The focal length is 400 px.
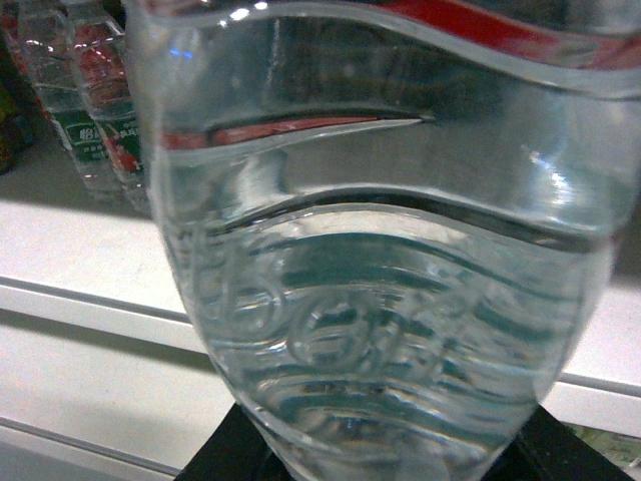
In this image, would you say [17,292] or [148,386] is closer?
[17,292]

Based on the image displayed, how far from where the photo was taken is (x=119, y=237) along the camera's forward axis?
0.421m

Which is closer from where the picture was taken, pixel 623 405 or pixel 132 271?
pixel 623 405

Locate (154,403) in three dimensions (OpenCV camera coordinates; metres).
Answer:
(-0.232, 0.207, 0.533)

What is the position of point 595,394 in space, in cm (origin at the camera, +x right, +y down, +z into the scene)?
(18.3, 10.0, 27.4)

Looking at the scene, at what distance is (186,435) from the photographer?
50.1cm

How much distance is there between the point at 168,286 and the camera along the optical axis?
36.1cm

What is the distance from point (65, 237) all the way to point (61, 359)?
26.4cm

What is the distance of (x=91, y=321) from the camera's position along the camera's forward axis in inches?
14.36

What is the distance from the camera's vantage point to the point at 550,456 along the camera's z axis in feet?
0.208

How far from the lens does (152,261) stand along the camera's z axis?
0.389 metres

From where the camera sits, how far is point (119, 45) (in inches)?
13.28

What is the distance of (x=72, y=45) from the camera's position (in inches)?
13.15

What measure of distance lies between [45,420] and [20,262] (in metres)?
0.257

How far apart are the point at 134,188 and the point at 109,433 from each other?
12.72 inches

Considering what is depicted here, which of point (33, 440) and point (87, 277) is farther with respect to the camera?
point (33, 440)

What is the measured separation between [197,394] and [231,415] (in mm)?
519

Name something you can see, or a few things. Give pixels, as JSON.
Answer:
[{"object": "clear ribbed water bottle", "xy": [381, 252]}]
